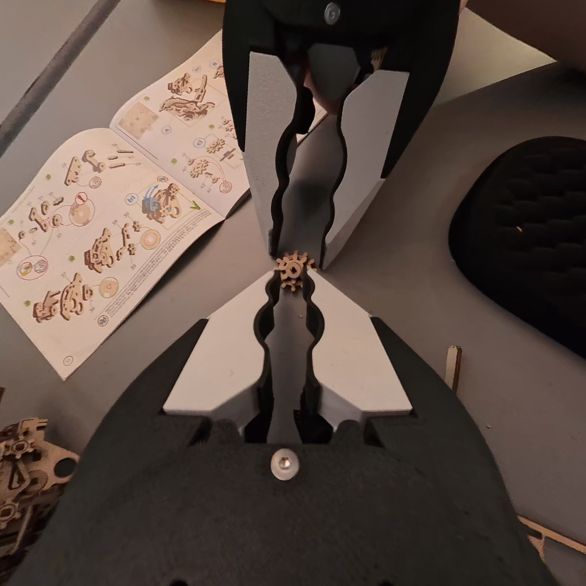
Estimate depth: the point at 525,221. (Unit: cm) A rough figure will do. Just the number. 15
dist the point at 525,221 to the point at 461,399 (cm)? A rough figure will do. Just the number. 12
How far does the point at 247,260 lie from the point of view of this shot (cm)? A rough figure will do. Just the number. 18
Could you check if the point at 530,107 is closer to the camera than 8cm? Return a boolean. False
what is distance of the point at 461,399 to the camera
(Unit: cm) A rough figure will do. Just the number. 15
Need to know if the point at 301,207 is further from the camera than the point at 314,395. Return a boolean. True
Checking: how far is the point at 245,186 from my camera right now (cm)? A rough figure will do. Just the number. 19
